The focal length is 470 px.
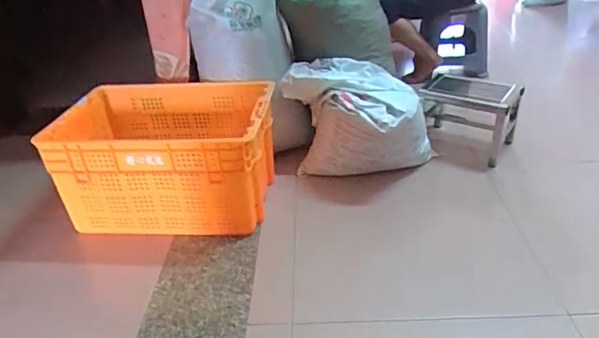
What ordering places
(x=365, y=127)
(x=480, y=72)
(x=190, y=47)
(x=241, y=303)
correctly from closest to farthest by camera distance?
(x=241, y=303), (x=365, y=127), (x=190, y=47), (x=480, y=72)

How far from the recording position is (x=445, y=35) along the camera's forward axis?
255.6 cm

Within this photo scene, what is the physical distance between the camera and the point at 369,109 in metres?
1.385

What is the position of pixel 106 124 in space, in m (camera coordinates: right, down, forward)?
(-0.625, -0.143, 1.524)

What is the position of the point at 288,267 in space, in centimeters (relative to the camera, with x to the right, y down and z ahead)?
(-4.6, 40.8, 195.4)

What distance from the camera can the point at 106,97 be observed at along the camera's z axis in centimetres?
153.1

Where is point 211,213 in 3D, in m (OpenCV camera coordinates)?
(-0.239, 0.121, 1.286)

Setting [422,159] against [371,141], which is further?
[422,159]

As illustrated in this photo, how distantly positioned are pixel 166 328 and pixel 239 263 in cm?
25.0

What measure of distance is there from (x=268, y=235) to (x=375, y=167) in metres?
0.599

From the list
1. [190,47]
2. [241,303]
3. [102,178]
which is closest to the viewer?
[241,303]

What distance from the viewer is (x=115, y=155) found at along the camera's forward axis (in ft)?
3.958

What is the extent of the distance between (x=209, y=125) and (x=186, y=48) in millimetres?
251

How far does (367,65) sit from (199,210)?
0.737 m

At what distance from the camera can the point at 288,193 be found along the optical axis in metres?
1.739

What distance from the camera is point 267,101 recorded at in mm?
1376

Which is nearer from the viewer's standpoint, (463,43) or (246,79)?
(246,79)

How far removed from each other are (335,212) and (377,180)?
263 millimetres

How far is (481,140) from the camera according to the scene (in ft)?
5.652

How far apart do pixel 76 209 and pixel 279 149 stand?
0.697m

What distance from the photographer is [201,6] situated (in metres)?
1.383

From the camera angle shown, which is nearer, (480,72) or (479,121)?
(479,121)

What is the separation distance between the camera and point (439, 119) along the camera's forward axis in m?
1.776
